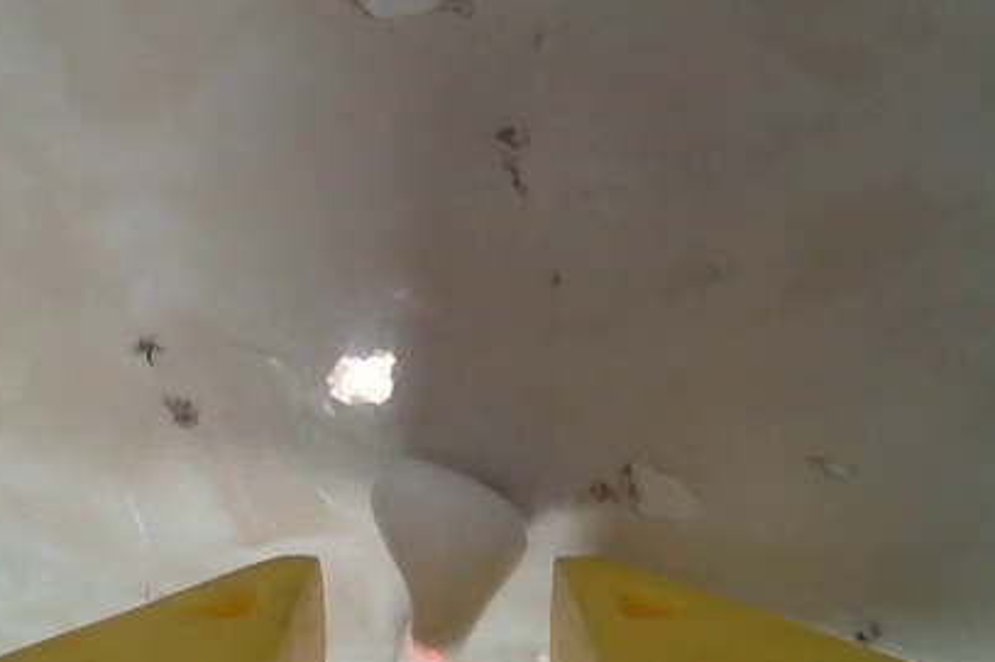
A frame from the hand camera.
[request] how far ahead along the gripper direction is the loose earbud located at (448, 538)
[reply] 7 mm
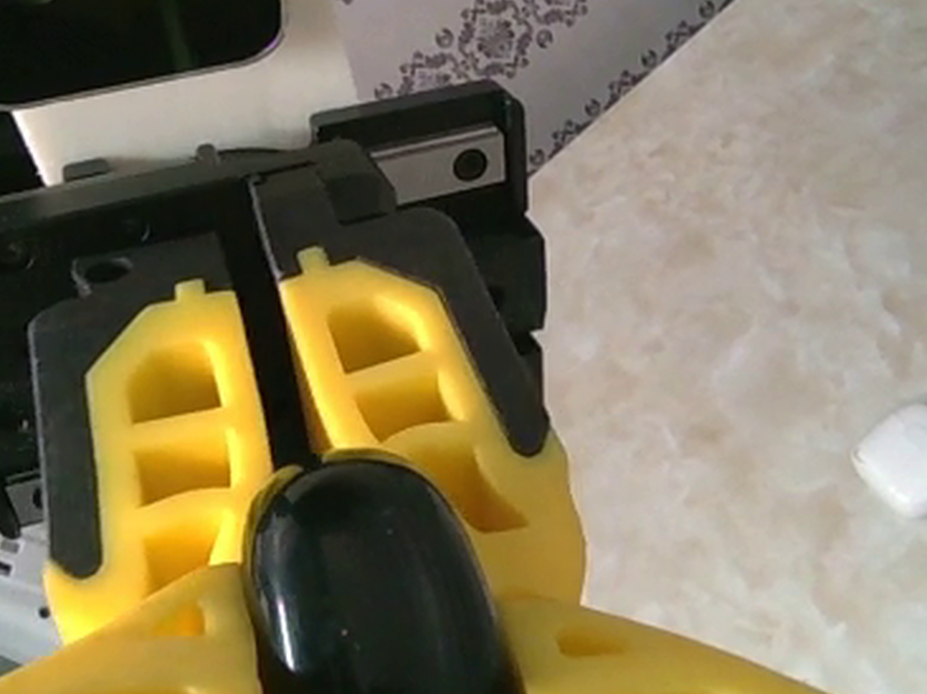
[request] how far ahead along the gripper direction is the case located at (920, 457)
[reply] 275 mm
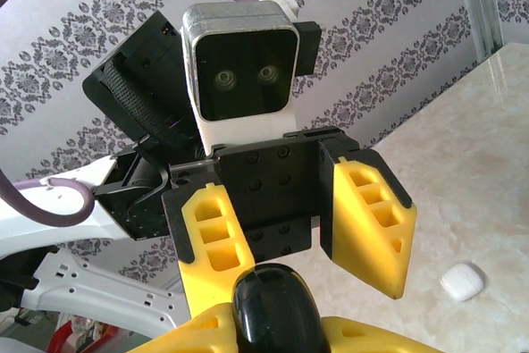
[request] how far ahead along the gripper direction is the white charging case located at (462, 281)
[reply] 285 mm
